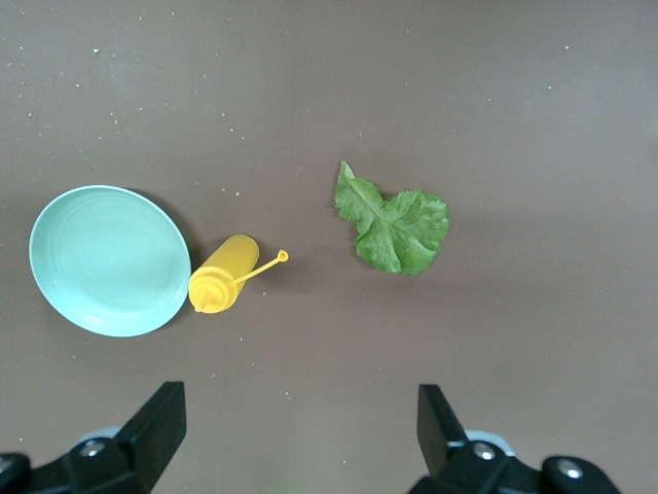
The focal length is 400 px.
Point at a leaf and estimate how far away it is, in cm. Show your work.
Pixel: (403, 231)
Opposite edges: (337, 206), (440, 244)
Size in pixels = sqrt((440 - 337)**2 + (244 - 206)**2) = 110 px
Physical size ~ 14.4 cm
Distance = focal length * physical size / size in pixels = 400 * 14.4 / 110 = 52.4 cm
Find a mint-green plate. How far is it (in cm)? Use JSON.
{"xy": [108, 254], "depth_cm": 51.2}
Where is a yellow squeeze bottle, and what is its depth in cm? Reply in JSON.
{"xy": [218, 282], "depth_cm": 37.4}
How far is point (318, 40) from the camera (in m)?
0.454
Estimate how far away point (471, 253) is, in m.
0.528
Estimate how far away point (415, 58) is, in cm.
46.1
